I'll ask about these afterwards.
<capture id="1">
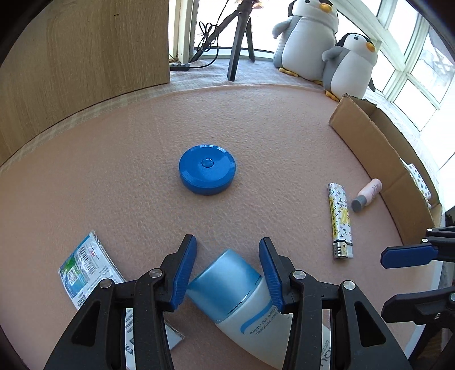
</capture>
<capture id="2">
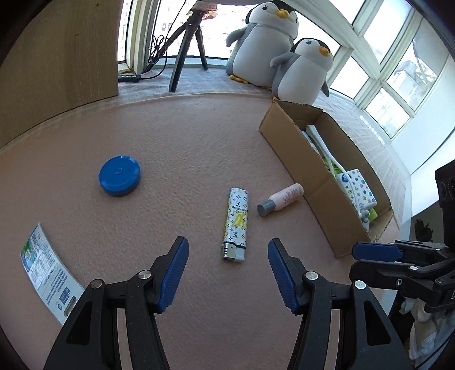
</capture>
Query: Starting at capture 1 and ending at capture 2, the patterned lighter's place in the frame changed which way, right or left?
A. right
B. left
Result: B
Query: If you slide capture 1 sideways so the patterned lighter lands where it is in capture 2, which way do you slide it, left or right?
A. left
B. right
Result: A
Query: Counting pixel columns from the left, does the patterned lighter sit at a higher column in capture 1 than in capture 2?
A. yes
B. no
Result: A
